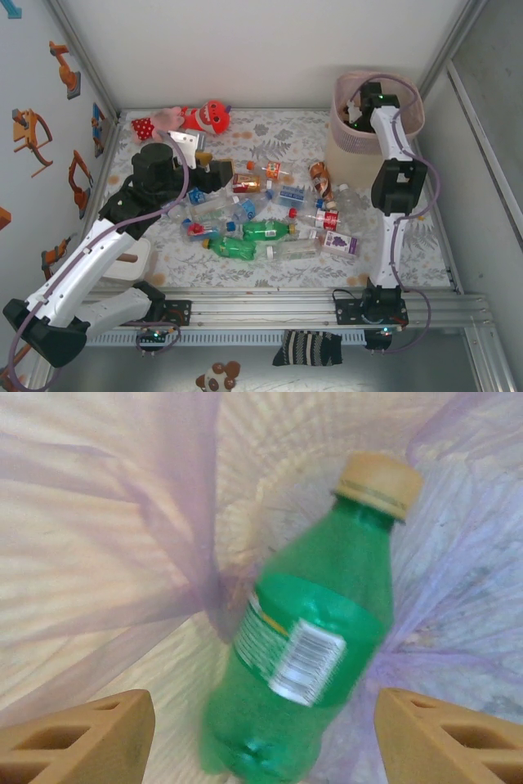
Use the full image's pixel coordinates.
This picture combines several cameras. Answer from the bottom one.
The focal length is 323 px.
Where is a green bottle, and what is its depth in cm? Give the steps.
Pixel: (310, 637)
Edge pixels: (254, 590), (372, 655)
Apparent size = √((372 - 254)² + (655 - 590)²) = 135 px
Real size ≈ 5.5 cm
Depth = focal length × real size / apparent size = 323 × 5.5 / 135 = 13.2 cm
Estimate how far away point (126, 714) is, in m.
0.08
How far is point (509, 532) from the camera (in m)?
0.15
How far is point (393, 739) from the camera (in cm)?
8.3
